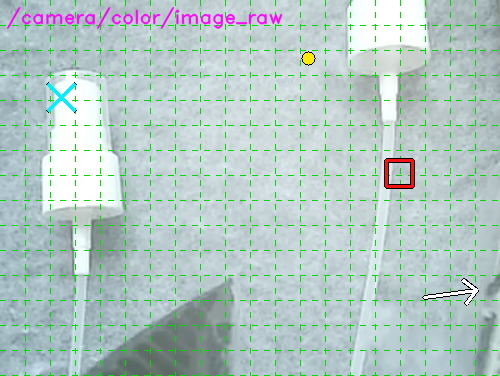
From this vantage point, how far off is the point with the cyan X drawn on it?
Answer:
194 millimeters
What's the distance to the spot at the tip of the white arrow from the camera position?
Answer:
186 millimeters
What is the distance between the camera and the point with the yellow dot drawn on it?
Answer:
203 millimeters
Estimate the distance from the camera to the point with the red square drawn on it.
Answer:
195 millimeters
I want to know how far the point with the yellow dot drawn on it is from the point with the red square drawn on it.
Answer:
44 millimeters
